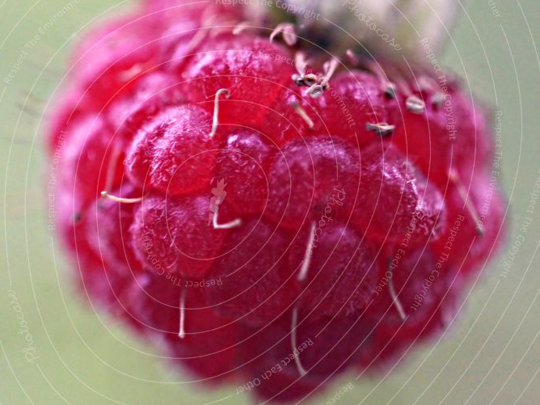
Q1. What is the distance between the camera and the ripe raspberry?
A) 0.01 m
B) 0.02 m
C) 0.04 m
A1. C

